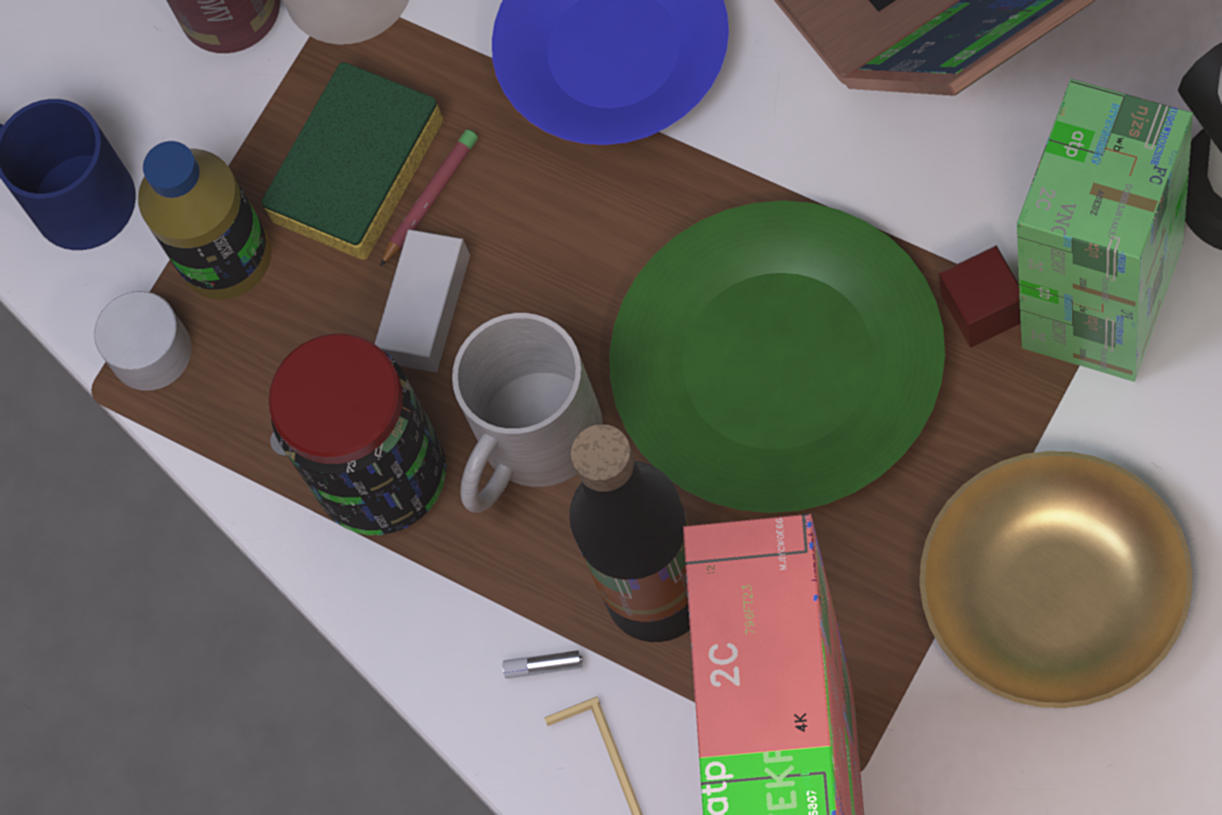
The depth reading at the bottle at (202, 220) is 1.81 metres.
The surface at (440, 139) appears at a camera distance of 1.92 metres.
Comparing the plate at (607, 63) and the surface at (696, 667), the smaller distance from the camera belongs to the surface at (696, 667).
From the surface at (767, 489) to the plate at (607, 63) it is 0.30 metres.
